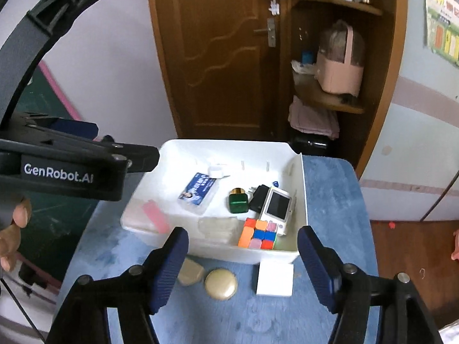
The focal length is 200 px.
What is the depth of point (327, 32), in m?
0.62
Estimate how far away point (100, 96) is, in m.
0.73
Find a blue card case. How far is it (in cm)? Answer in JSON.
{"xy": [197, 191], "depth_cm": 39.5}
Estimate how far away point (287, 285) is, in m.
0.26
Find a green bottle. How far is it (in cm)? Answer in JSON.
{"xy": [238, 201], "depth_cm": 37.0}
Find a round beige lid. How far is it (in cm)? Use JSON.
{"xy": [220, 284], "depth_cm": 28.1}
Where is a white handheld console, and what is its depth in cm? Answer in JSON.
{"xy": [276, 208], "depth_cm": 35.8}
